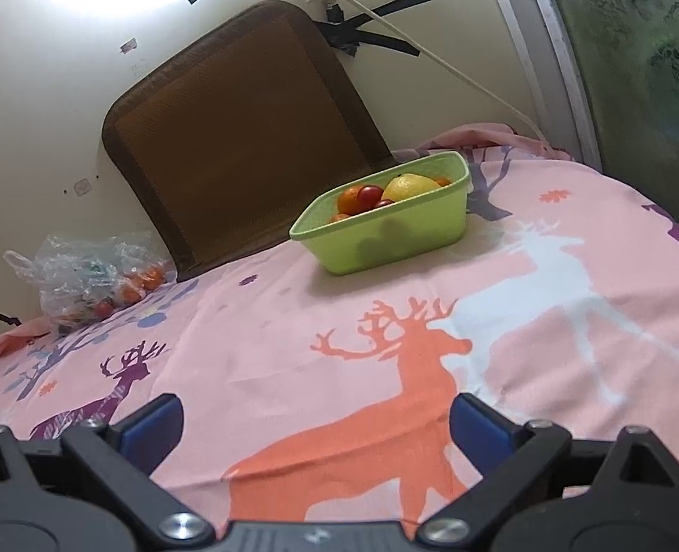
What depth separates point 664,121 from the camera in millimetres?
404

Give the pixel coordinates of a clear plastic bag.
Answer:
[91,281]

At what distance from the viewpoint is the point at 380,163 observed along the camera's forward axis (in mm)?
664

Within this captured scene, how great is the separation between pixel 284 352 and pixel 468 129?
1.529 feet

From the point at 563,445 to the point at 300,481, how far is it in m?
0.174

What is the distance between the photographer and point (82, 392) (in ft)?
1.365

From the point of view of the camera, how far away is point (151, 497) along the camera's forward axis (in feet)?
0.204

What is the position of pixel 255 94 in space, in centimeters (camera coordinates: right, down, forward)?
(-12.3, -27.4, 62.7)

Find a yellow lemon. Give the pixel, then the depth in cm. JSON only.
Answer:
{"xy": [408, 187], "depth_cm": 39.8}

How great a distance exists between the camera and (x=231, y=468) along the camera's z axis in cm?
24.5

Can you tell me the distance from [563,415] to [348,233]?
0.248 m

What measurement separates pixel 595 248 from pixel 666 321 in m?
0.098

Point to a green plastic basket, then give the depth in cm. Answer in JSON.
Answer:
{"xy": [384, 242], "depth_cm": 39.3}

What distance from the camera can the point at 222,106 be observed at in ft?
2.081

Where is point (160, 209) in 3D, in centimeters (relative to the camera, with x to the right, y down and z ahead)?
(-30.2, -11.5, 70.8)

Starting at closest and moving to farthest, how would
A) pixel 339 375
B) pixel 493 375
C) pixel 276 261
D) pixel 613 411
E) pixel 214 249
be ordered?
pixel 613 411
pixel 493 375
pixel 339 375
pixel 276 261
pixel 214 249

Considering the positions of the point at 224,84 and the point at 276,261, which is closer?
the point at 276,261

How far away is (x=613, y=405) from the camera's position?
0.182 metres

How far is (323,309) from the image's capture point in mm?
375

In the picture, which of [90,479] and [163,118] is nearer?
[90,479]
